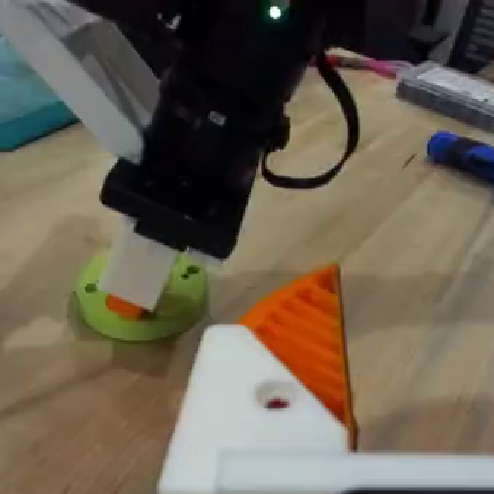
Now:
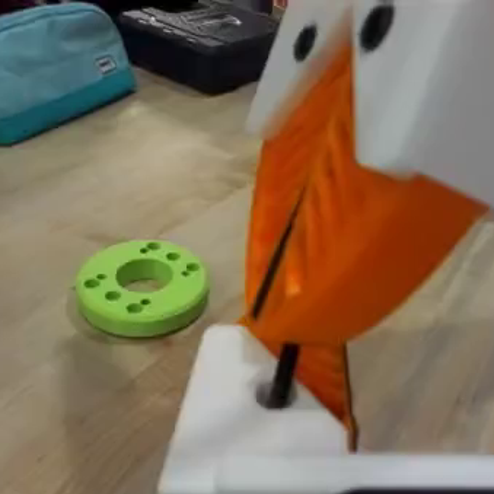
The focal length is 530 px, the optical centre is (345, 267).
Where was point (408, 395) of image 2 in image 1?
[409, 395]
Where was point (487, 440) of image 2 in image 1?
[488, 440]
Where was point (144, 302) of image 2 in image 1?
hidden
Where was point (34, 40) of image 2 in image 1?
hidden
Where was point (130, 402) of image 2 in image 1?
[130, 405]
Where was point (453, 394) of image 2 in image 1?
[454, 394]
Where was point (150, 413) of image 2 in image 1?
[151, 415]
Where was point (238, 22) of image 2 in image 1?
hidden
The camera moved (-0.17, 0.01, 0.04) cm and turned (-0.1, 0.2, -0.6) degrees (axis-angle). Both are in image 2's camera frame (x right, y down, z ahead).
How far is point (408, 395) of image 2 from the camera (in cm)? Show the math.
Same point in image 1: (409, 395)
Lens distortion: small
With the camera's turn undone = (409, 395) rotated by (0.1, -0.2, 0.6) degrees = (406, 395)
Disparity in x = 406 − 408 = -2 px, too small to triangulate
Estimated depth ≈ 36.5 cm
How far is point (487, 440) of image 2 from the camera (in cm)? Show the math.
Same point in image 1: (488, 440)
Lens distortion: small
With the camera's turn undone = (488, 440) rotated by (0.1, -0.2, 0.6) degrees = (484, 440)
Disparity in x = 484 − 487 = -3 px, too small to triangulate
Estimated depth ≈ 34.8 cm
